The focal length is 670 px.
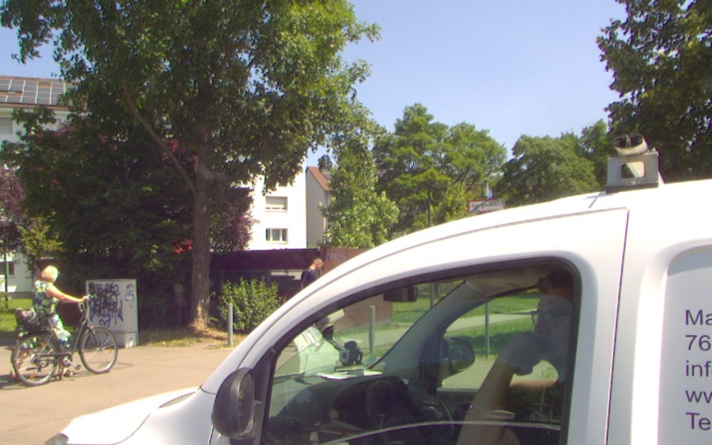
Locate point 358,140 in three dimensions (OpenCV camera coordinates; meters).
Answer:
(-0.01, -2.02, 17.93)

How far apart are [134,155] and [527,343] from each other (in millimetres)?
14432

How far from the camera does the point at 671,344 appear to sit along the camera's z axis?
1.53 metres

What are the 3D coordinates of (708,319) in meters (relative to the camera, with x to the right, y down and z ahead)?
(0.77, 0.21, 1.57)

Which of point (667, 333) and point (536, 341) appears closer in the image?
point (667, 333)

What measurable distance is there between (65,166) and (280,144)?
17.5ft

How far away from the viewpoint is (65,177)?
15.5 m

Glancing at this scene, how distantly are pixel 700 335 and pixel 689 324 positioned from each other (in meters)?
0.04

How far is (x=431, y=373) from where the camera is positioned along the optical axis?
336cm

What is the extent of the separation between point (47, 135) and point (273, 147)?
18.2ft

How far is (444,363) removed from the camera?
132 inches

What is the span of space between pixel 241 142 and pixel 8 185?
928 inches

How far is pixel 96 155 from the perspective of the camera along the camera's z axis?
16.1 m

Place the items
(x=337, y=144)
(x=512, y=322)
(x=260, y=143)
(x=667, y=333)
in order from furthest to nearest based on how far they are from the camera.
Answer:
1. (x=337, y=144)
2. (x=260, y=143)
3. (x=512, y=322)
4. (x=667, y=333)

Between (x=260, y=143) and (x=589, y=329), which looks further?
(x=260, y=143)

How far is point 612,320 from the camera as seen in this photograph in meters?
1.59

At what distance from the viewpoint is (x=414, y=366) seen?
338 centimetres

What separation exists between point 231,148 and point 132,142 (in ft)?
12.3

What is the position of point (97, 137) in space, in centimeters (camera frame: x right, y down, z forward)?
(-662, -208, 1682)

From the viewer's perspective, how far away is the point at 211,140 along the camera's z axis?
15999 millimetres

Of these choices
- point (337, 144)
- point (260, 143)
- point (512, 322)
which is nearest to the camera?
point (512, 322)

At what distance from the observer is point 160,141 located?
50.6 ft
